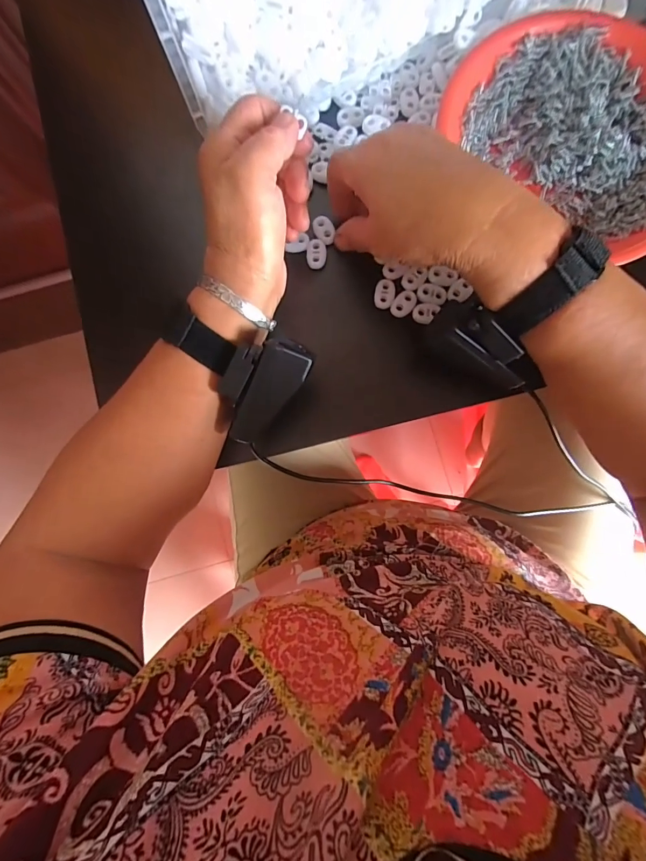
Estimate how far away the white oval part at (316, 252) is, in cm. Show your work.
Edge pixels: (316, 238), (316, 270)
True size ≈ 2.5 cm
Apparent size = 270 − 238 = 32 px
Focal length ≈ 400 px
Depth = focal length × true size / apparent size = 400 × 2.5 / 32 = 31.2 cm
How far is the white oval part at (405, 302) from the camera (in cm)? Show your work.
Edge pixels: (412, 291), (395, 317)
True size ≈ 2.4 cm
Apparent size = √((412 − 395)² + (317 − 291)²) = 31 px
Depth = focal length × true size / apparent size = 400 × 2.4 / 31 = 31.0 cm
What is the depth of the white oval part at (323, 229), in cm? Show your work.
Edge pixels: (324, 216), (324, 244)
True size ≈ 2.2 cm
Apparent size = 244 − 216 = 28 px
Depth = focal length × true size / apparent size = 400 × 2.2 / 28 = 31.4 cm
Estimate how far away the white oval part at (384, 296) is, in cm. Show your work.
Edge pixels: (384, 278), (384, 310)
True size ≈ 2.4 cm
Apparent size = 310 − 278 = 32 px
Depth = focal length × true size / apparent size = 400 × 2.4 / 32 = 30.0 cm
